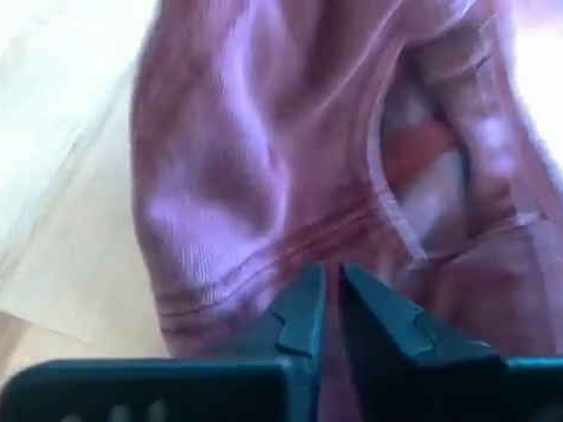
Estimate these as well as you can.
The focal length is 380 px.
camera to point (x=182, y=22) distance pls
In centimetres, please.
around 11.0cm
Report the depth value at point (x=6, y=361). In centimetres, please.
around 11.4cm
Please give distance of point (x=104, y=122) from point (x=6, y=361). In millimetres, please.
around 81mm
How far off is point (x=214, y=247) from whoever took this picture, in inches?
around 4.6in
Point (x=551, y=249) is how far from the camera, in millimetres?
around 128mm
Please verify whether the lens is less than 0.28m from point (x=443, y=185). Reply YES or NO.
YES
